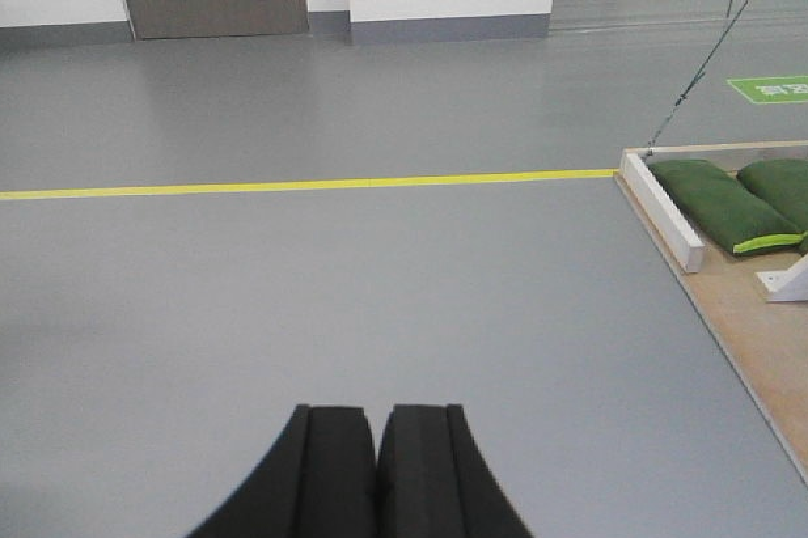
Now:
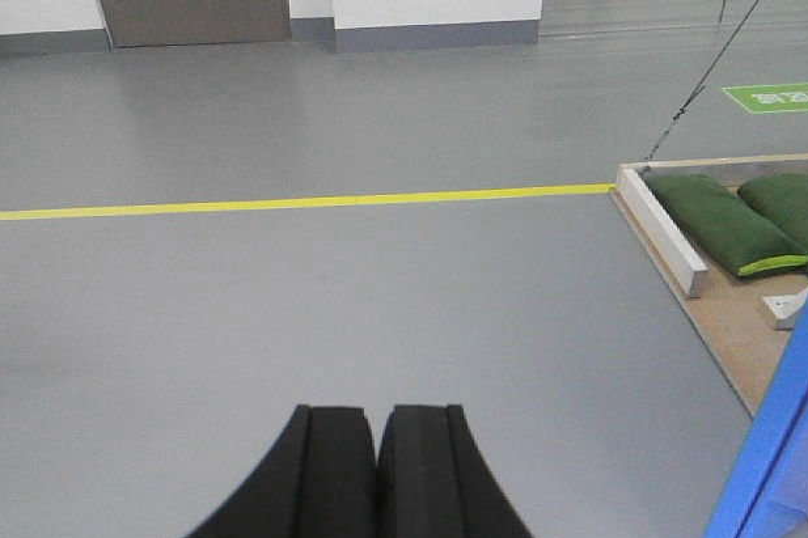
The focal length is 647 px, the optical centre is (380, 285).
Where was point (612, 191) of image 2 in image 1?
[616, 175]
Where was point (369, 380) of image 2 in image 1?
[380, 344]
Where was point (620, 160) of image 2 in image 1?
[624, 146]
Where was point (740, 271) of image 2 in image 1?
[735, 248]
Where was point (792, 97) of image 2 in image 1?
[795, 89]
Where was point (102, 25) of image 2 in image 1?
[126, 18]
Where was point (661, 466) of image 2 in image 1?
[653, 423]
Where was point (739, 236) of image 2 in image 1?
[735, 215]
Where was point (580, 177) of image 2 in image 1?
[586, 162]
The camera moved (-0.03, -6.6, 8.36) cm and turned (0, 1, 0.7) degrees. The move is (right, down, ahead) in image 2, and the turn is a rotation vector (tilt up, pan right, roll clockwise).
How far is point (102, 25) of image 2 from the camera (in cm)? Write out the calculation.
Same point in image 1: (126, 18)
Lens distortion: small
Corrected for the turn = (126, 18) rotated by (0, -1, -0.7) degrees = (110, 19)
Parallax in x = 110 - 102 = 8 px, too small to triangulate
Depth ~ 332.9 cm
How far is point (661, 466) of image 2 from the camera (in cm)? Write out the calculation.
Same point in image 1: (653, 423)
Lens distortion: small
Corrected for the turn = (653, 423) rotated by (0, -1, -0.7) degrees = (641, 419)
Parallax in y = 419 - 466 = -47 px
Pixels from centre = 419 - 285 = 134 px
Depth = (focal length * move down - pixels from centre * move ahead) / parallax = (647 * (-6.6) - 134 * 8.36) / (-47) = (-4270.2 - 1120.24) / (-47) = -5390.44 / (-47) = 114.7 cm
